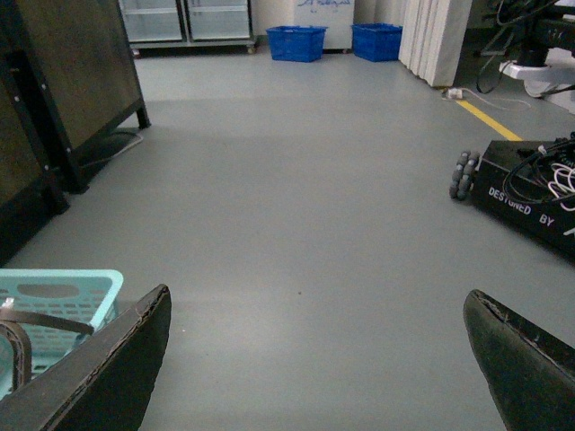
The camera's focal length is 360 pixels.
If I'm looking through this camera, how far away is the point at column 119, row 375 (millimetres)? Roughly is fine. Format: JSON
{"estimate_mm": 73}
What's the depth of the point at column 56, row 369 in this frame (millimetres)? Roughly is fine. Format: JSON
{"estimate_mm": 67}
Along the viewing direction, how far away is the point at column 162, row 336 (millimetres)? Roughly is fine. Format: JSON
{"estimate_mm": 92}
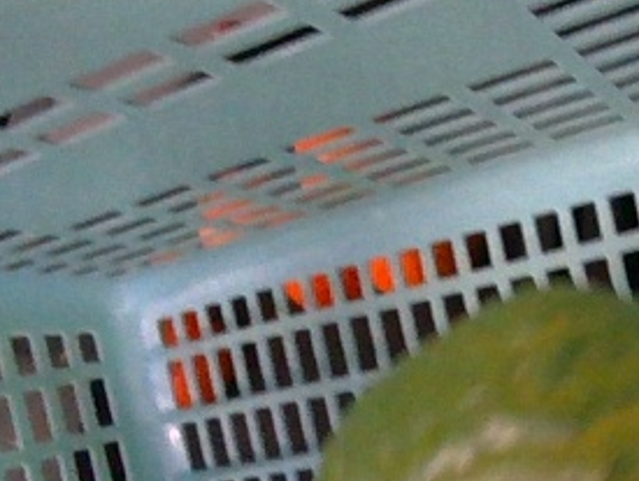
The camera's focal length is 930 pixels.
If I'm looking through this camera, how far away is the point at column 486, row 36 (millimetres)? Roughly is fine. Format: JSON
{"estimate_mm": 199}
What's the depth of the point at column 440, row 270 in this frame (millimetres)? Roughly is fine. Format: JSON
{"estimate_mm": 342}
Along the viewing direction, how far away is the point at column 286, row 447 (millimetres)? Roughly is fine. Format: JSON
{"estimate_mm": 381}
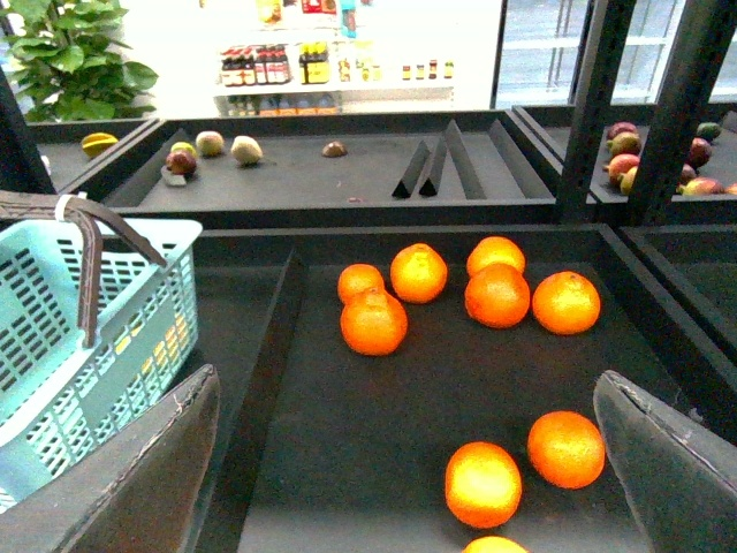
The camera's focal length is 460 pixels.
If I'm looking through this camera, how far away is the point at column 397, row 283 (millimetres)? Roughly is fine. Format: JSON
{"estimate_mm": 769}
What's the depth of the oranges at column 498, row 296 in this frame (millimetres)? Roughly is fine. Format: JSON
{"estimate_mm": 685}
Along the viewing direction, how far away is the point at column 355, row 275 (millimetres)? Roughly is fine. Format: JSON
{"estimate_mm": 761}
